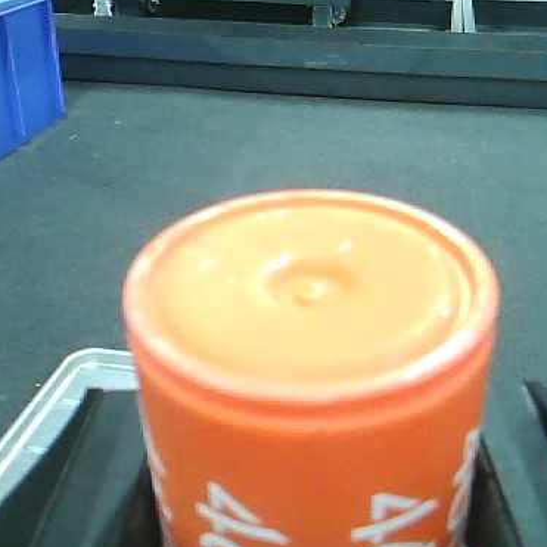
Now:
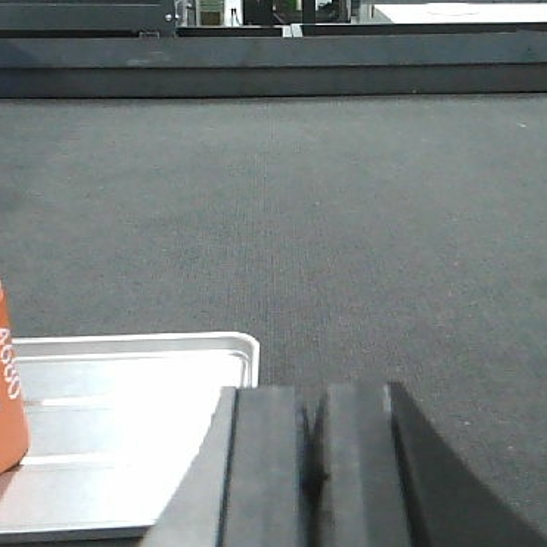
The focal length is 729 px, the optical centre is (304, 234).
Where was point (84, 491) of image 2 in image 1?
hidden
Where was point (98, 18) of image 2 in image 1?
out of view
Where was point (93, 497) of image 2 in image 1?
hidden
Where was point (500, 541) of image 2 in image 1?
on the gripper
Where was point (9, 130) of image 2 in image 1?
[199, 127]
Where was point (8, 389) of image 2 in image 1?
hidden
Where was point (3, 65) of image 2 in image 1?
[196, 58]
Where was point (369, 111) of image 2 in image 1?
[533, 131]
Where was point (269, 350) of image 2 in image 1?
hidden
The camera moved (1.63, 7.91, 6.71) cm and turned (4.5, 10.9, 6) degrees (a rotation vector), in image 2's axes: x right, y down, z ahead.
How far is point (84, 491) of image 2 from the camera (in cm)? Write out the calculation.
Same point in image 1: hidden, so can't triangulate
Estimated depth ≈ 30.2 cm
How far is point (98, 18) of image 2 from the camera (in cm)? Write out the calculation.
Same point in image 1: out of view, so can't triangulate
Estimated depth ≈ 168.4 cm
